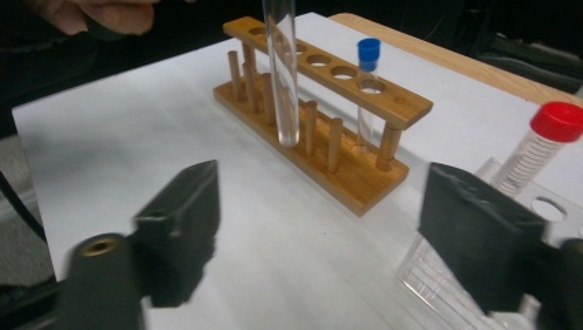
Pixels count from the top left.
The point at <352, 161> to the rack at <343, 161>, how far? They're about 9 mm apart.
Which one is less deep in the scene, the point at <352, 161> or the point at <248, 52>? The point at <352, 161> sits closer.
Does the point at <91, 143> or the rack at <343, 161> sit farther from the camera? Farther: the point at <91, 143>
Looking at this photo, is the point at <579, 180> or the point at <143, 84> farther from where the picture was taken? the point at <143, 84>
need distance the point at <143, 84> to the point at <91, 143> About 121 mm, straight-line.
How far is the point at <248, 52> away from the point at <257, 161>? I get 140 mm.
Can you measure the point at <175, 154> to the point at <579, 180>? 391 mm or so.
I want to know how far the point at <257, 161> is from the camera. Roughly 302 mm from the viewpoint.
